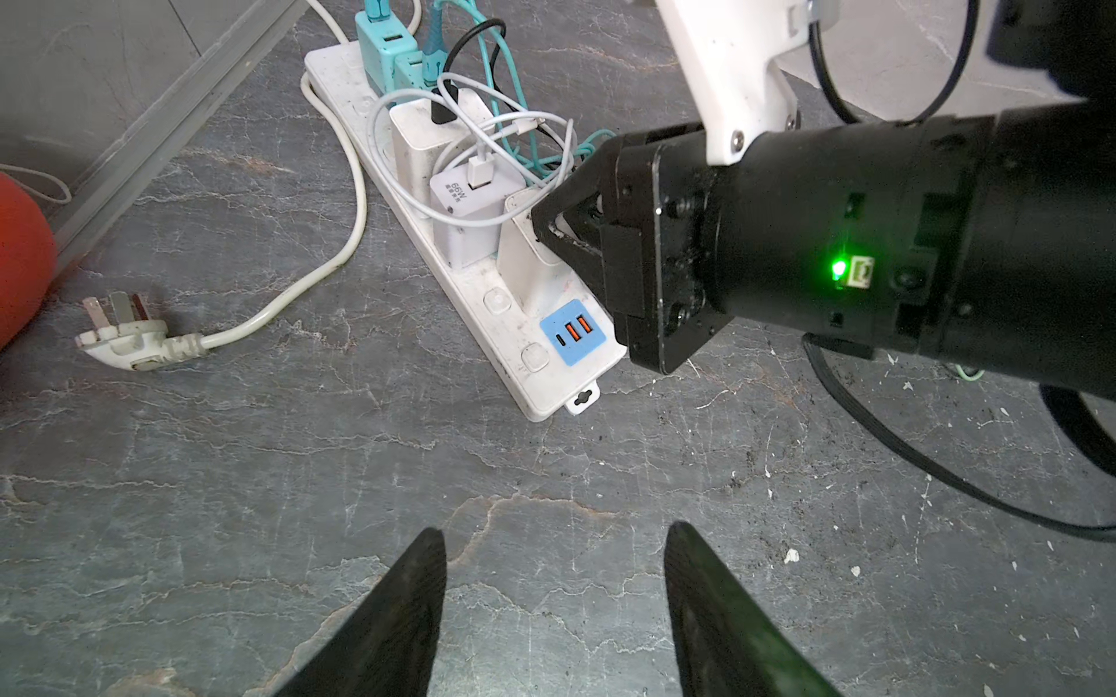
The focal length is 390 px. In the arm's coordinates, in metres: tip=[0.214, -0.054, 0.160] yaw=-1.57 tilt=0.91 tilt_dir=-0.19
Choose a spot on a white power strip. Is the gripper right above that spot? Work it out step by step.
White power strip: pixel (530, 387)
Where the gripper would land: (493, 533)
Gap right in the image ≈ 0.016 m
Gap up in the image ≈ 0.075 m
Image right, in the arm's axes = (cos(yaw), sin(yaw)) = (cos(-1.57), sin(-1.57)) = (0.001, -1.000)
Image up, in the arm's axes = (-sin(yaw), cos(yaw)) = (1.000, 0.001)
Move = gap right × image right + gap up × image up = 0.016 × (0.001, -1.000) + 0.075 × (1.000, 0.001) = (0.075, -0.016) m
New position = tip + move = (0.214, -0.054) + (0.075, -0.016) = (0.289, -0.070) m
Distance to move = √(0.075² + (-0.016)²) = 0.077 m
Lined up (within 0.02 m)? 0.077 ≥ 0.02, so no
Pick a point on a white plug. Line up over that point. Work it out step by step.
White plug: pixel (530, 272)
Where the gripper would land: (493, 533)
Gap right in the image ≈ 0.007 m
Gap up in the image ≈ 0.124 m
Image right, in the arm's axes = (cos(yaw), sin(yaw)) = (cos(-1.57), sin(-1.57)) = (0.001, -1.000)
Image up, in the arm's axes = (-sin(yaw), cos(yaw)) = (1.000, 0.001)
Move = gap right × image right + gap up × image up = 0.007 × (0.001, -1.000) + 0.124 × (1.000, 0.001) = (0.124, -0.007) m
New position = tip + move = (0.214, -0.054) + (0.124, -0.007) = (0.338, -0.061) m
Distance to move = √(0.124² + (-0.007)²) = 0.124 m
Lined up already (within 0.02 m)? 0.124 ≥ 0.02, so no
